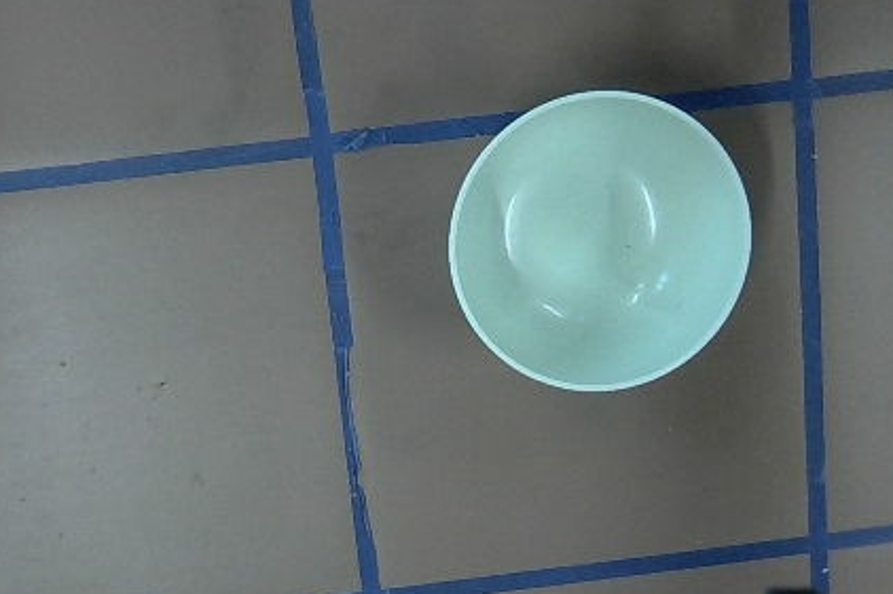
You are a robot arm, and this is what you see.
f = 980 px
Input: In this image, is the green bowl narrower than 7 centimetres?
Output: no
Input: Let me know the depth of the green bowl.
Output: approximately 49.0 centimetres
